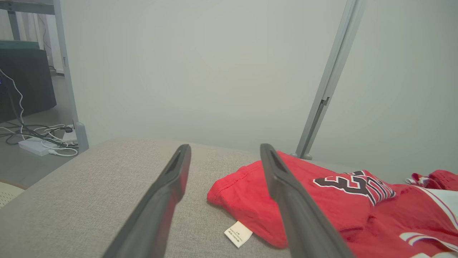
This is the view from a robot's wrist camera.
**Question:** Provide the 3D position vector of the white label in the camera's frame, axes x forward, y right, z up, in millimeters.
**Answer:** [233, 14, -129]

